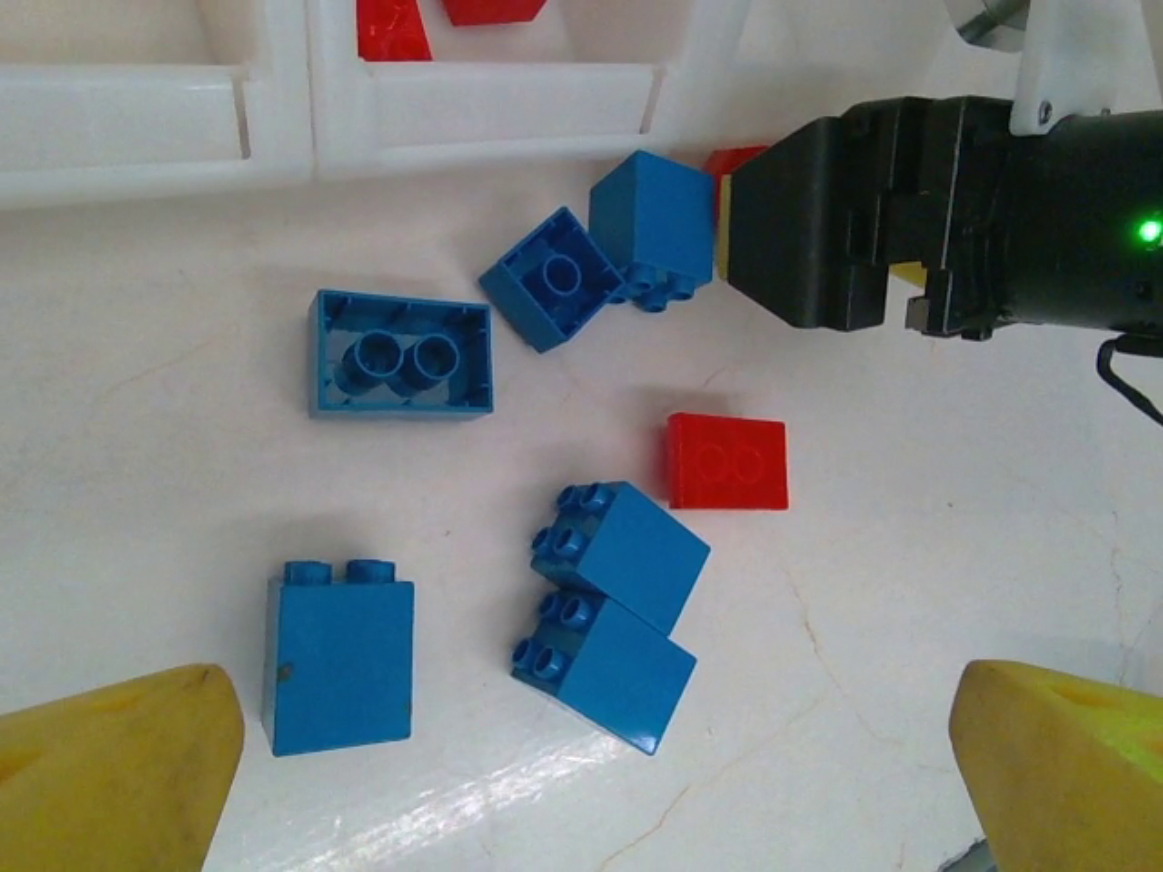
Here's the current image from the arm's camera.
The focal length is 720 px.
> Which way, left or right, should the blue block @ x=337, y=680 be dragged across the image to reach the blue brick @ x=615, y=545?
right
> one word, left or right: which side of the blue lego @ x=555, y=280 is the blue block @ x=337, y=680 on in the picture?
left
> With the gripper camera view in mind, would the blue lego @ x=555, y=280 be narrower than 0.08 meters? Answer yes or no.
yes
